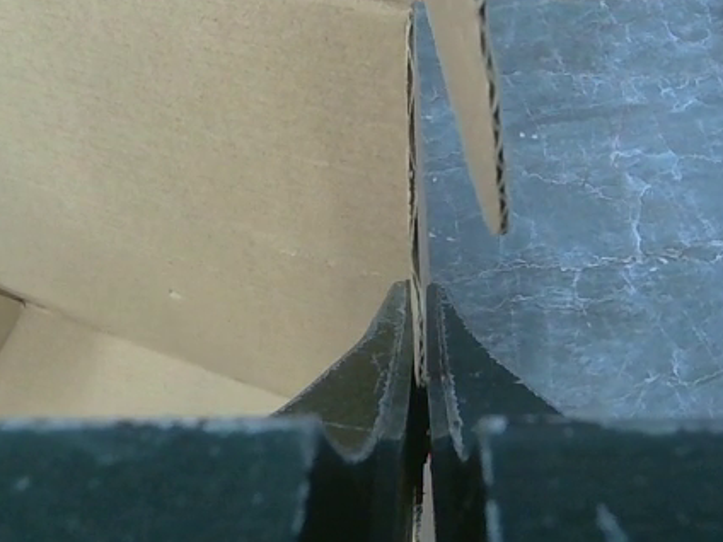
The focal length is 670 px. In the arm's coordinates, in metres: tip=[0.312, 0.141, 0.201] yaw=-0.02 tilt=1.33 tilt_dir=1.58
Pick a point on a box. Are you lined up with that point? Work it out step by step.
Box: pixel (156, 176)
Spot straight below the gripper: (474, 427)
Error right in the image: about -0.072 m
Error up in the image: about 0.039 m
Image right, in the arm's axes = (cos(yaw), sin(yaw)) = (cos(-0.02), sin(-0.02)) = (1.000, -0.020)
Image up, in the arm's axes = (-sin(yaw), cos(yaw)) = (0.020, 1.000)
Move = error right * image right + error up * image up = -0.072 * (1.000, -0.020) + 0.039 * (0.020, 1.000) = (-0.071, 0.040) m
Goal = tip + move = (0.312, 0.141) + (-0.071, 0.040) = (0.241, 0.181) m
Length of the move = sqrt((-0.071)^2 + 0.040^2) = 0.081 m
Lined up (within 0.02 m)? 0.081 >= 0.02, so no
